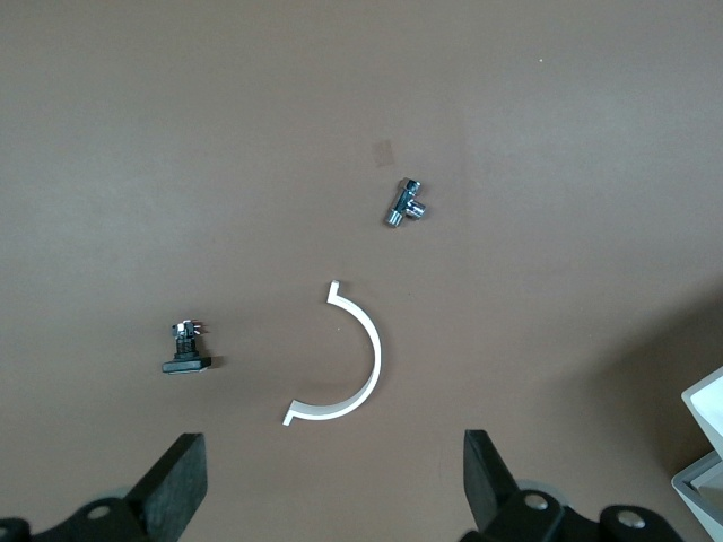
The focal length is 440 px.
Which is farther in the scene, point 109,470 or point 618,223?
point 109,470

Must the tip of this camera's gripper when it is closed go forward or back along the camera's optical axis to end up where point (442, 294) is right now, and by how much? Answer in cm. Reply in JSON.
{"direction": "forward", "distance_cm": 38.5}

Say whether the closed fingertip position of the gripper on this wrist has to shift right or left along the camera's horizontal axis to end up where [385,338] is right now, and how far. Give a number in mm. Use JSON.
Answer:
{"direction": "right", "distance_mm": 37}

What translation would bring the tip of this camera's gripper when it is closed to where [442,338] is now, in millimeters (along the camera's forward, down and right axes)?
(392, 17, 108)

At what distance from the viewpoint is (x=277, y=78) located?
0.52 metres

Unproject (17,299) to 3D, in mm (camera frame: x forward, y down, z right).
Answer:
(565, 31, -452)

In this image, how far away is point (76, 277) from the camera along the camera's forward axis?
55.9 cm

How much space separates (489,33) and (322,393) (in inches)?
19.10

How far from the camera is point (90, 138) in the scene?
53.7cm

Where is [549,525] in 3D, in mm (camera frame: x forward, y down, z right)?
(96, 55, 41)

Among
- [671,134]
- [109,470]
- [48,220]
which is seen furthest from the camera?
[109,470]

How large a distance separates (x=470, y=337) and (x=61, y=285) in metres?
0.53

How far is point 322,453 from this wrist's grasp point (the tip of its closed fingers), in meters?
0.45

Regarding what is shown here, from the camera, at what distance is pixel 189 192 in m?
0.54

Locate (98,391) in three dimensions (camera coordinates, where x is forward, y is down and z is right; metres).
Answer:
(0.578, 0.154, -0.354)

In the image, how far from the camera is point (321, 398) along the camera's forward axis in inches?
22.43

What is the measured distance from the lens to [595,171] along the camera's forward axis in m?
0.53

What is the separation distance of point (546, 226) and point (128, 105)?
533 mm

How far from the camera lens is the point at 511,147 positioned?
1.722 feet

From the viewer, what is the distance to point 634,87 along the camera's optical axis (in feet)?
1.68

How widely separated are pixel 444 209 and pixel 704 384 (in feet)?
1.03

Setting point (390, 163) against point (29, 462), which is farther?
point (29, 462)

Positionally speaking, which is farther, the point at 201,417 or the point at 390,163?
the point at 201,417

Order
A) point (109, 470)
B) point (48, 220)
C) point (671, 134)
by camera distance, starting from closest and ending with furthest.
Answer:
point (671, 134) < point (48, 220) < point (109, 470)

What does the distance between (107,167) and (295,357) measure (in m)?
0.33

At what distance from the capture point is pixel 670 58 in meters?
0.51

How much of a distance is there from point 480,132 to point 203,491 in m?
0.49
